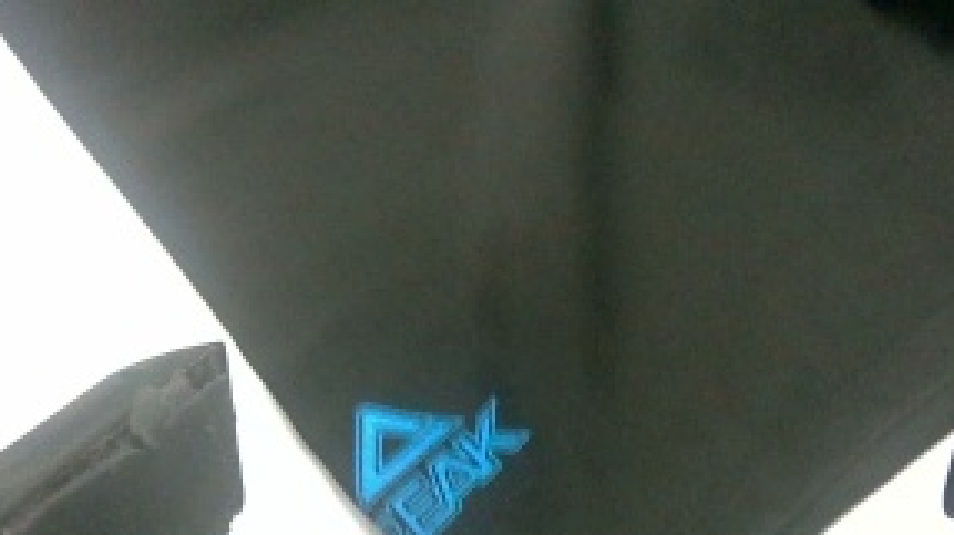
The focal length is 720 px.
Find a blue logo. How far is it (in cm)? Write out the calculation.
Location: (423, 460)
Endpoints: (374, 406), (469, 494)
Apparent span = sqrt((469 - 374)**2 + (494 - 406)**2) = 129 px
True span ~ 2.4 cm
Distance = focal length * true span / apparent span = 720 * 2.4 / 129 = 13.4 cm
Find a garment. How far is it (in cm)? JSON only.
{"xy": [616, 217], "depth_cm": 15.7}
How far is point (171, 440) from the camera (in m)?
0.074
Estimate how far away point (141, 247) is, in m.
0.151
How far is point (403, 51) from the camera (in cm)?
17.7
